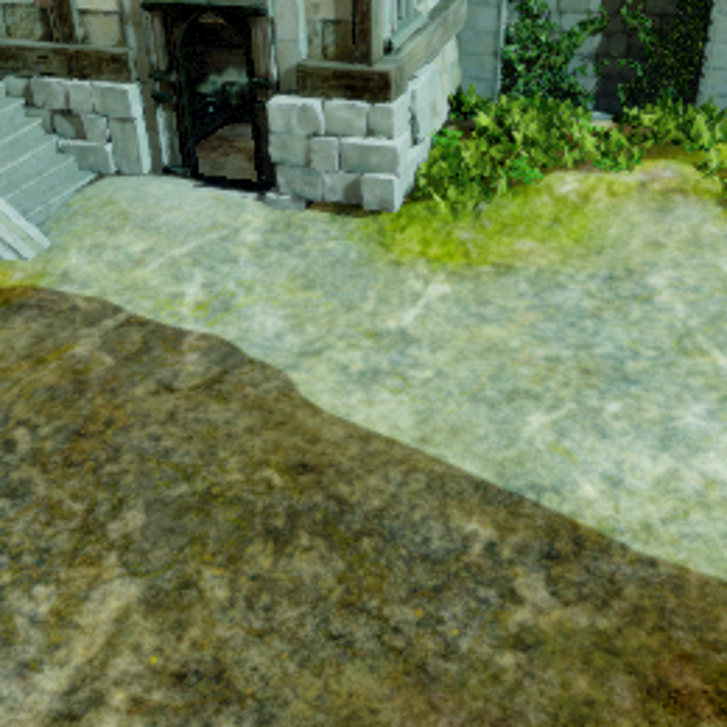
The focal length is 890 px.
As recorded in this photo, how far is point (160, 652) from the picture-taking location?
627 cm

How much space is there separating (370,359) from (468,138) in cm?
528

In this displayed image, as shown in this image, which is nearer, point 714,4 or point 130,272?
point 130,272

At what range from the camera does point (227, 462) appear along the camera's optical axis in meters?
7.73

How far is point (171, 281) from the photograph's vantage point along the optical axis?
1031cm

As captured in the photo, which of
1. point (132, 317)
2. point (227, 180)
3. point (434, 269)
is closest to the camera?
point (132, 317)

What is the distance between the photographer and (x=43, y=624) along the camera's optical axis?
6402mm

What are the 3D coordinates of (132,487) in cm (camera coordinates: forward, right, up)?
(749, -193, -100)

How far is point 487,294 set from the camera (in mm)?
9896

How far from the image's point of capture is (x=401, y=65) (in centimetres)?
1068

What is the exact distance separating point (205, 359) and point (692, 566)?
4797 millimetres

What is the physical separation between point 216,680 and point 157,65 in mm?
8290

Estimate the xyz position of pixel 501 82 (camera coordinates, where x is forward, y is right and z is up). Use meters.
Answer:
(14.37, 2.24, 4.65)

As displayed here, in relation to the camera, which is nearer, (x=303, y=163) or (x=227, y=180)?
(x=303, y=163)

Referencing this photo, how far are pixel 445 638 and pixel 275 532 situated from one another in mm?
1538

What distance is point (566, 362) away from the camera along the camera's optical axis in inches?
348

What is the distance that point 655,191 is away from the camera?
11.3 m

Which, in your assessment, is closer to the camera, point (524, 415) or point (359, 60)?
point (524, 415)

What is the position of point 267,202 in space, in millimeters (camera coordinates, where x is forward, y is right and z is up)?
(11713, -1302, 2185)

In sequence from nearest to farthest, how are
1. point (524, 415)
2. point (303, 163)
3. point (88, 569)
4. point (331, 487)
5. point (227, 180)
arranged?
point (88, 569)
point (331, 487)
point (524, 415)
point (303, 163)
point (227, 180)

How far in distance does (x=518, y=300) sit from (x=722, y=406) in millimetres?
2438

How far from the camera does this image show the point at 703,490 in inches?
292

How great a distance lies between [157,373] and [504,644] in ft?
14.0
